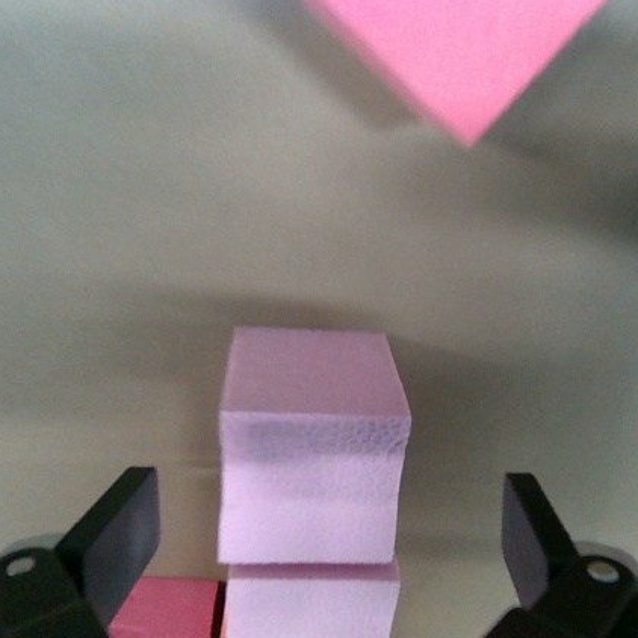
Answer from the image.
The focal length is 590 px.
how far is the hand from the pale pink cube at 315,442 at the finger tips
20 mm
